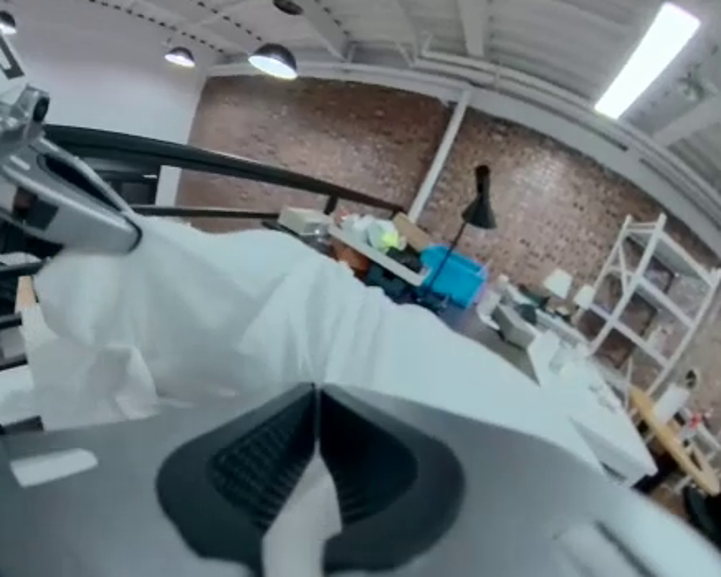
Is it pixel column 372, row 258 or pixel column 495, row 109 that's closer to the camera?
Pixel column 372, row 258
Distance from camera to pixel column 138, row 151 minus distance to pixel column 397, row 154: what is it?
Approximately -2.35 m
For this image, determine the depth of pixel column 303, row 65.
Approximately 2.83 m
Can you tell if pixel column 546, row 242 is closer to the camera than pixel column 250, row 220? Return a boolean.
True
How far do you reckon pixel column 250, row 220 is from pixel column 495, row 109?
Approximately 3.90 m
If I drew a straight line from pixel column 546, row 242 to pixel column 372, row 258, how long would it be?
Approximately 2.49 m
